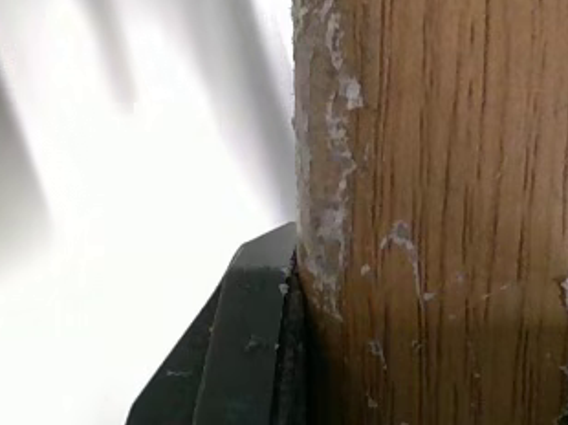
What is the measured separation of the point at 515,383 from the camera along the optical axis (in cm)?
7.0

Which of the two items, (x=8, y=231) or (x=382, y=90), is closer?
(x=382, y=90)

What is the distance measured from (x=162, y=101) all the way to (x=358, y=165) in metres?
0.182

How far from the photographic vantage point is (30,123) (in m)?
0.177

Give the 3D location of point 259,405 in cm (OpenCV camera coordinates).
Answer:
(-0.2, 1.7, 6.4)

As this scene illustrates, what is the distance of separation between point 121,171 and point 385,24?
0.158 meters

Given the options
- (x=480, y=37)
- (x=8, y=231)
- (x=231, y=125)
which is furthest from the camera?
(x=231, y=125)

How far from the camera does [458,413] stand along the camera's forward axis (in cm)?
7.1

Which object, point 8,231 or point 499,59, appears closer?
point 499,59

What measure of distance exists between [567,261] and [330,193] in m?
0.023

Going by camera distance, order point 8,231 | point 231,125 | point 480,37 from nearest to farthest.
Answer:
point 480,37, point 8,231, point 231,125

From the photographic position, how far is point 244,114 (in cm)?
30.0

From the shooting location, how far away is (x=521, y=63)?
63 mm

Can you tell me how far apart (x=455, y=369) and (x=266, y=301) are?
20mm

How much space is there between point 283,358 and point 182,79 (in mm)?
198

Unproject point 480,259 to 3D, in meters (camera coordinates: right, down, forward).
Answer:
(0.018, 0.004, 0.067)

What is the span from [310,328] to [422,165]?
2.2 cm

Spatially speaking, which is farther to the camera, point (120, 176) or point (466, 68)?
point (120, 176)

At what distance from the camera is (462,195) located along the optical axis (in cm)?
6.5

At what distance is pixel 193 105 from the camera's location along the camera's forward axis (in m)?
0.259

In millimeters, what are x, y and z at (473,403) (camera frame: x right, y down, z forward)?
(19, 19, 71)

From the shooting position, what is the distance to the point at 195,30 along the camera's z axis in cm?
27.0

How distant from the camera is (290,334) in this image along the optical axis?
0.239 feet
